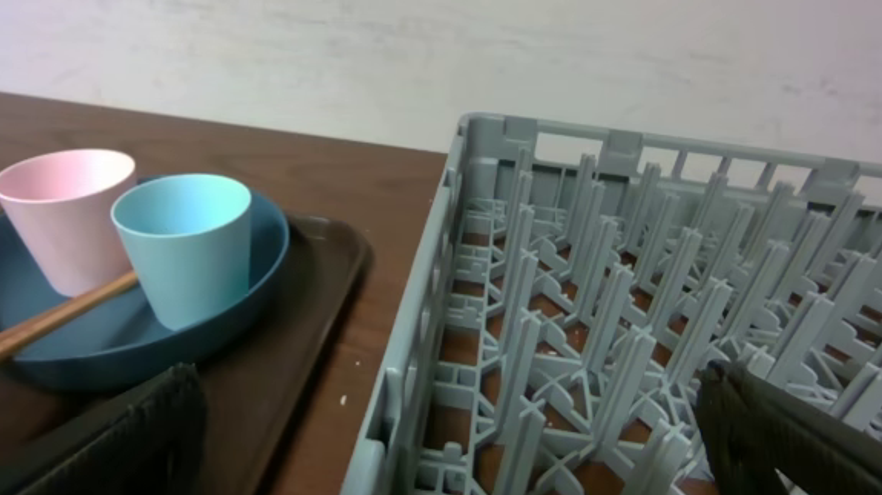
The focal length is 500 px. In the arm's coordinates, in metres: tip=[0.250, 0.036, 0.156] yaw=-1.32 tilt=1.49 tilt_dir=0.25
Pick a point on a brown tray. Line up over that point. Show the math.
Brown tray: pixel (255, 374)
Spot straight below the gripper: below the picture
Error right in the picture ≈ -0.104 m
Error up in the picture ≈ 0.154 m
Picture right, in the arm's axes = (cos(yaw), sin(yaw)) = (cos(-1.32), sin(-1.32)) = (0.248, -0.969)
Picture up, in the arm's axes = (-sin(yaw), cos(yaw)) = (0.969, 0.248)
Move = error right · picture right + error up · picture up = -0.104 · (0.248, -0.969) + 0.154 · (0.969, 0.248) = (0.123, 0.139) m
Goal = tip + move = (0.250, 0.036) + (0.123, 0.139) = (0.373, 0.175) m
Distance to move = √(0.123² + 0.139²) = 0.186 m
Lined up to begin with (within 0.02 m)? 0.186 ≥ 0.02, so no
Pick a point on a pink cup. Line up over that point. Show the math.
Pink cup: pixel (54, 175)
Spot straight below the gripper: below the picture
Error right in the picture ≈ -0.258 m
Error up in the picture ≈ 0.238 m
Picture right, in the arm's axes = (cos(yaw), sin(yaw)) = (cos(-1.32), sin(-1.32)) = (0.248, -0.969)
Picture up, in the arm's axes = (-sin(yaw), cos(yaw)) = (0.969, 0.248)
Move = error right · picture right + error up · picture up = -0.258 · (0.248, -0.969) + 0.238 · (0.969, 0.248) = (0.167, 0.309) m
Goal = tip + move = (0.250, 0.036) + (0.167, 0.309) = (0.417, 0.345) m
Distance to move = √(0.167² + 0.309²) = 0.351 m
Lined up to begin with (within 0.02 m)? 0.351 ≥ 0.02, so no
